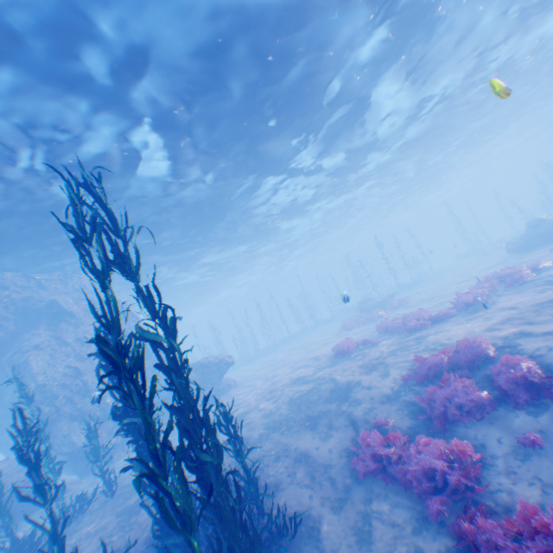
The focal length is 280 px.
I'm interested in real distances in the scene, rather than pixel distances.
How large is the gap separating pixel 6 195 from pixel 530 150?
256ft

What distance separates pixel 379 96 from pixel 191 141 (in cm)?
1147

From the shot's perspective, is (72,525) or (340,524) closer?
(340,524)

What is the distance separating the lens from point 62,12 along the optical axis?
715 centimetres

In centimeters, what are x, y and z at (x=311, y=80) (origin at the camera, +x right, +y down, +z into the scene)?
(164, -918, 1298)

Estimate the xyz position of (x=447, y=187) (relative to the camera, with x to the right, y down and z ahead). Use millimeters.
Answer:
(32383, -16970, 52469)

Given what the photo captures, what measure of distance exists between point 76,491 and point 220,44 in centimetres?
1968

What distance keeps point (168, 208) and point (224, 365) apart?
11.7m

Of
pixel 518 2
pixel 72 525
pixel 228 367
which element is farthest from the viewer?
pixel 228 367

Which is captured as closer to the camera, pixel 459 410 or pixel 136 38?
pixel 459 410

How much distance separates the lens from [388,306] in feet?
86.7

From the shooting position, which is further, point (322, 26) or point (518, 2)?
point (518, 2)

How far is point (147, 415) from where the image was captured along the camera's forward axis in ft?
13.9

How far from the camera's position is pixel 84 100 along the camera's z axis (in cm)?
942

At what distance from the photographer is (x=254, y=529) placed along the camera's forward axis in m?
5.39

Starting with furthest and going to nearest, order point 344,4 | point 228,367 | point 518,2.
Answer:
point 228,367
point 518,2
point 344,4

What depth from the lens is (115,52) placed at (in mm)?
8484

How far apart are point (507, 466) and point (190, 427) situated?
6.22m

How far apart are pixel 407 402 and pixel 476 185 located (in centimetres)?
7755

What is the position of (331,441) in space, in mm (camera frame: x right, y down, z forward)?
(1640, 4946, 8266)

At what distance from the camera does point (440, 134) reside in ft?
85.7

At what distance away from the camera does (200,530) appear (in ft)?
22.2

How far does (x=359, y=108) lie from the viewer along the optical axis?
16.7 meters
